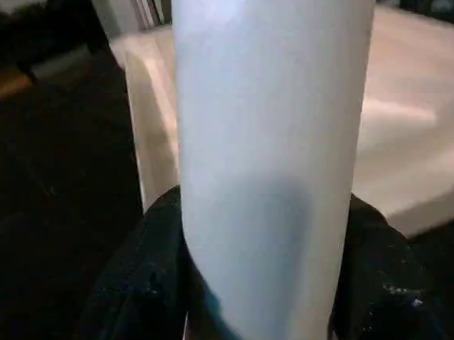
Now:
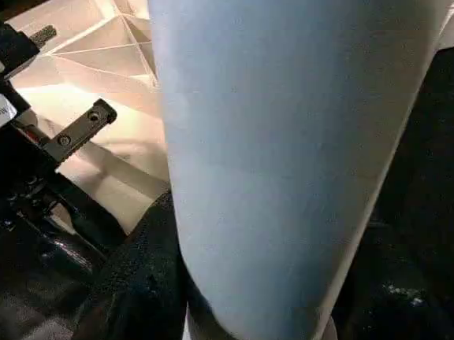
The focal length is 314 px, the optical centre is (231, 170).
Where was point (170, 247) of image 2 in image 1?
on the gripper
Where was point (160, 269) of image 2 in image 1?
on the gripper
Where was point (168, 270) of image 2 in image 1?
on the gripper
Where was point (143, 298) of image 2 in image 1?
on the gripper
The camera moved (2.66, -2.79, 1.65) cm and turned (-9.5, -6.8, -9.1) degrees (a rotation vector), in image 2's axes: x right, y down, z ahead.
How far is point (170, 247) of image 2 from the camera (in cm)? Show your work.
In image 1: it moves with the camera, so can't triangulate
Depth by eye: about 7.2 cm
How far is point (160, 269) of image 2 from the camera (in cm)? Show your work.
In image 1: it moves with the camera, so can't triangulate
Depth by eye: about 6.7 cm
